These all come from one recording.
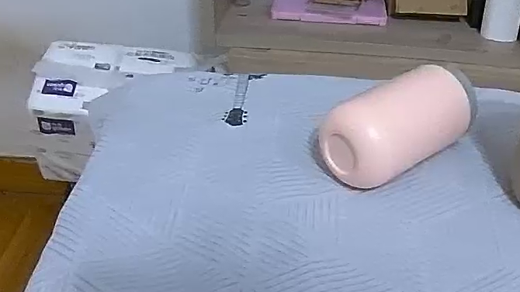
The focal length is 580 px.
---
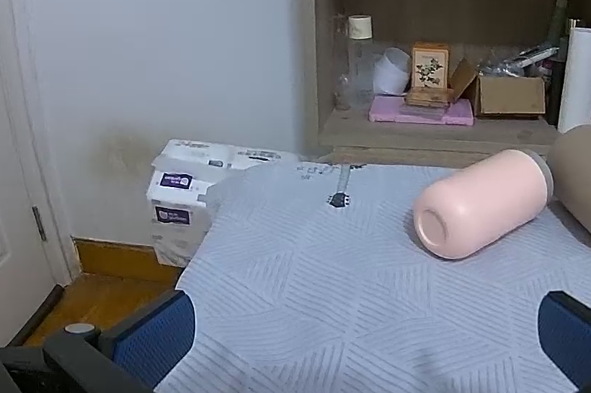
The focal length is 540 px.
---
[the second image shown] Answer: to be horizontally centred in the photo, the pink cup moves left.
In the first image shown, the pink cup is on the right.
